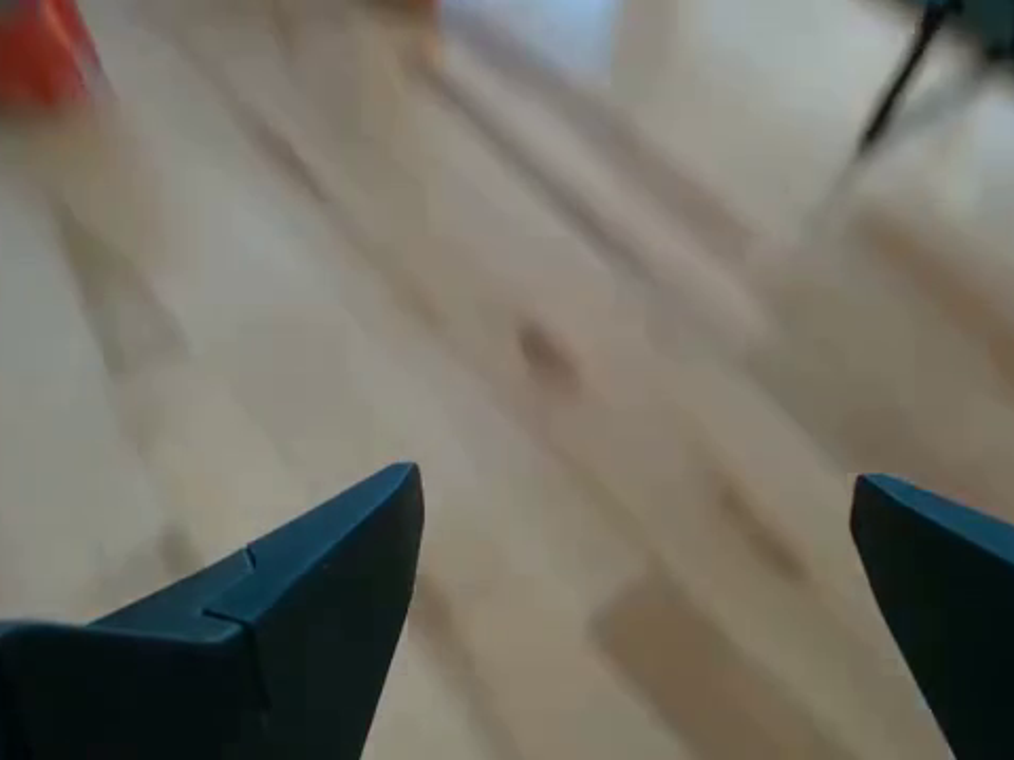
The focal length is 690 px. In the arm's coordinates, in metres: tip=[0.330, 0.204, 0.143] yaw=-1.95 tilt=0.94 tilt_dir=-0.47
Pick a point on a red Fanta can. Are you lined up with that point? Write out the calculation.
Red Fanta can: at (11, 45)
Where the gripper would land, going straight down: (562, 675)
Gap right in the picture ≈ -0.267 m
Gap up in the picture ≈ 0.255 m
Picture right, in the arm's axes = (cos(yaw), sin(yaw)) = (cos(-1.95), sin(-1.95)) = (-0.370, -0.929)
Picture up, in the arm's axes = (-sin(yaw), cos(yaw)) = (0.929, -0.370)
Move = gap right × picture right + gap up × picture up = -0.267 × (-0.370, -0.929) + 0.255 × (0.929, -0.370) = (0.336, 0.154) m
New position = tip + move = (0.330, 0.204) + (0.336, 0.154) = (0.666, 0.358) m
Length of the move = √(0.336² + 0.154²) = 0.370 m
Lined up (within 0.02 m)? 0.370 ≥ 0.02, so no
